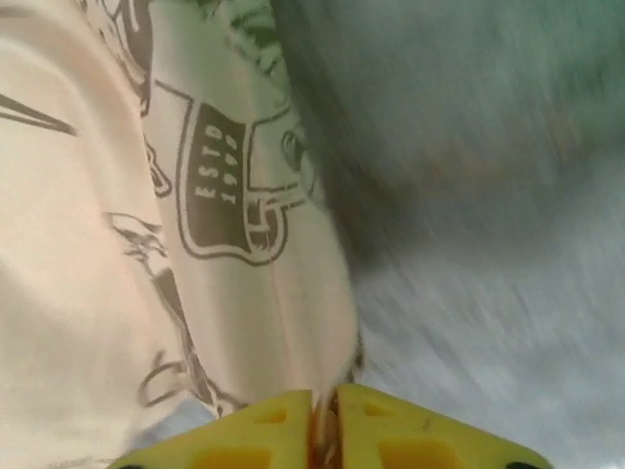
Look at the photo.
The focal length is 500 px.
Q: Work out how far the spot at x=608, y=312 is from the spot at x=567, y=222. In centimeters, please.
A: Looks like 2.9 centimeters.
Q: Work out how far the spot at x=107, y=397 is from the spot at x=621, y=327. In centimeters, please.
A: Looks like 18.0 centimeters.
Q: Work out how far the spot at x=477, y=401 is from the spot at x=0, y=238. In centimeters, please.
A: Looks like 18.8 centimeters.
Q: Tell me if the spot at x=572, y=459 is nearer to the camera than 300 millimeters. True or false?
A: True
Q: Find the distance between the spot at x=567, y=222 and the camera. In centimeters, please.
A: The camera is 15.0 centimeters from the spot at x=567, y=222.
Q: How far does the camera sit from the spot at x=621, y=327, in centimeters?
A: Close to 14.6 centimeters.
